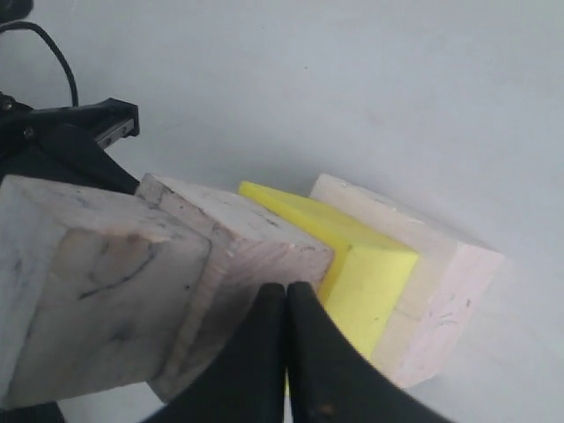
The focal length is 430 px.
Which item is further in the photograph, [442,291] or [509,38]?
[509,38]

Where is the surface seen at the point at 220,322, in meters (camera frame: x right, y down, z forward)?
(-0.016, 0.034, 0.115)

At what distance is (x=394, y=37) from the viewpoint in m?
0.306

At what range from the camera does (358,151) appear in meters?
0.308

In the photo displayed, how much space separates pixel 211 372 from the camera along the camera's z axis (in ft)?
0.248

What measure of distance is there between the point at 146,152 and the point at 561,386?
417 millimetres

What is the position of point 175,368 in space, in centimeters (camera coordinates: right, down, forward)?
(-2.7, 4.5, 11.3)

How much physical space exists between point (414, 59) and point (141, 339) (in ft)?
0.845

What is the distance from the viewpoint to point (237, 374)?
0.075 m

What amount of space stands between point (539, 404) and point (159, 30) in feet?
1.618

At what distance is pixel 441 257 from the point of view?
183mm

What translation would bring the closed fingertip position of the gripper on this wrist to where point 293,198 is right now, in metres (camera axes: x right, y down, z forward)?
(0.004, -0.032, 0.073)

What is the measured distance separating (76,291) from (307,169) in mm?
258

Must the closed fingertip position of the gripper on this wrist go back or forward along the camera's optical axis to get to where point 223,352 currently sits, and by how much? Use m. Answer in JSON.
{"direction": "back", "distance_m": 0.037}

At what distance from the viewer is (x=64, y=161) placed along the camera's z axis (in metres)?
0.201

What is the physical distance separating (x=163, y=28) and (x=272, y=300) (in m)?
0.473

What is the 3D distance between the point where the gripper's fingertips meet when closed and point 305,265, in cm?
1.9

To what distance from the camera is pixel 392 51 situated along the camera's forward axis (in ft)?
0.998

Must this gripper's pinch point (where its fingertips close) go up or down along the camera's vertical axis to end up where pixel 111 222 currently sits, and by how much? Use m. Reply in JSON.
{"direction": "up", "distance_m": 0.028}

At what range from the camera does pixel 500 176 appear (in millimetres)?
247

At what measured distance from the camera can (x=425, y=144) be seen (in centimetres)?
27.8

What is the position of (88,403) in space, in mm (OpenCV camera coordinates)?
(-207, 224, 471)

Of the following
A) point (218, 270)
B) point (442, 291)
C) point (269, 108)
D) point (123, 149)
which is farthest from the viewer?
point (123, 149)

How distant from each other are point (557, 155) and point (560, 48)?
61 mm

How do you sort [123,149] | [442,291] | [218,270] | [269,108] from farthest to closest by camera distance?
[123,149] > [269,108] > [442,291] > [218,270]

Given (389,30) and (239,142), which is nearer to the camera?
(389,30)

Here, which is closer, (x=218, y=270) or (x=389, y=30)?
(x=218, y=270)
